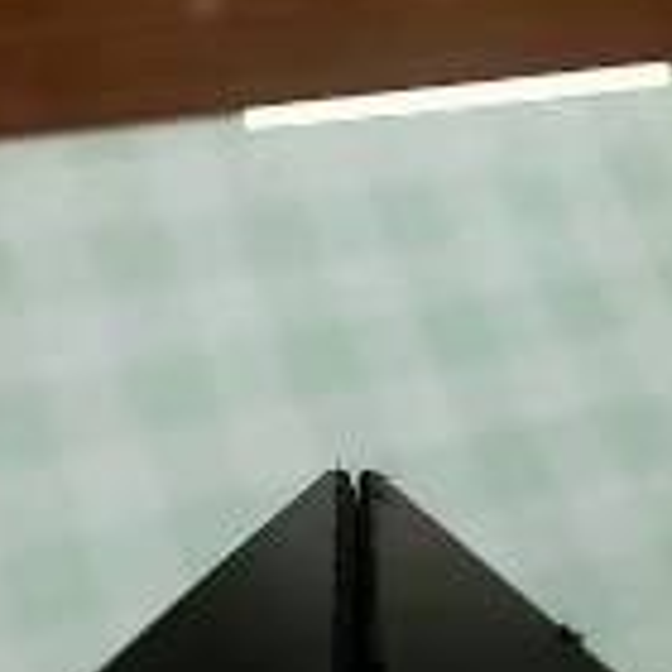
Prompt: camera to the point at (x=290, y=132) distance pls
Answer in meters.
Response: approximately 0.611 m

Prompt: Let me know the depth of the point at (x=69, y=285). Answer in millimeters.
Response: approximately 555 mm

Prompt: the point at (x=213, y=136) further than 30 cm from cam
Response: yes

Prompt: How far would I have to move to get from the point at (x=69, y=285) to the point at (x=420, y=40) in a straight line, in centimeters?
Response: approximately 24.1 cm

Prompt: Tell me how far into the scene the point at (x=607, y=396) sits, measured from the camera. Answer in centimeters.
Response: approximately 59.2 cm

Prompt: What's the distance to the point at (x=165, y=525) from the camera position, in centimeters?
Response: approximately 51.6 cm

